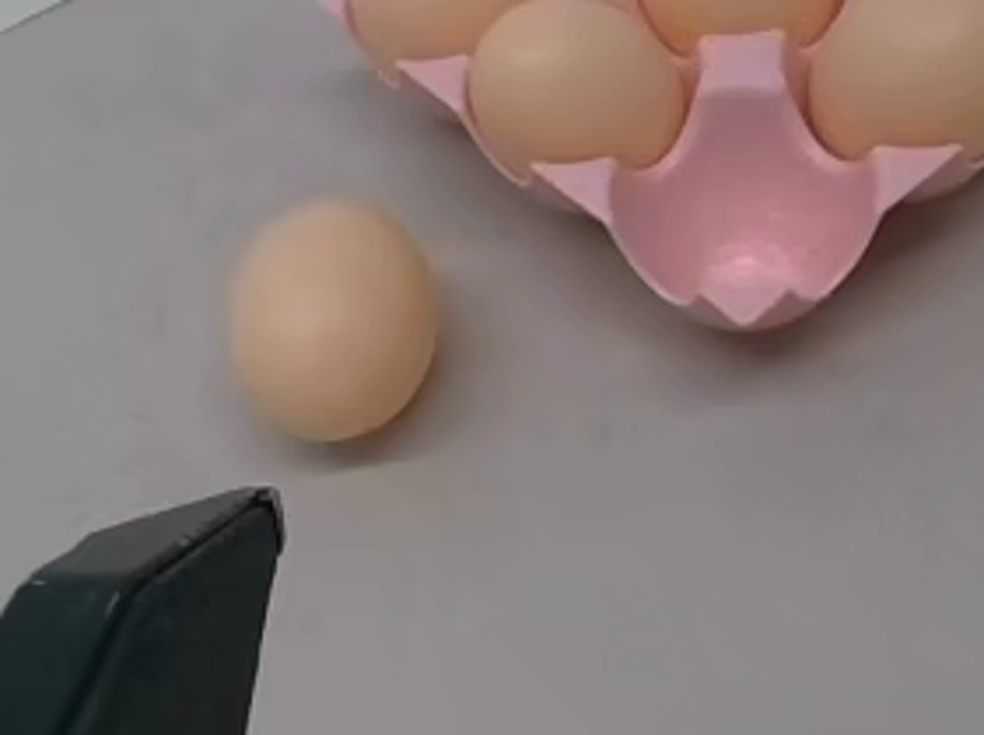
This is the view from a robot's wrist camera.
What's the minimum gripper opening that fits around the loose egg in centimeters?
3.7 cm
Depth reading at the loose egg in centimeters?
23.4 cm
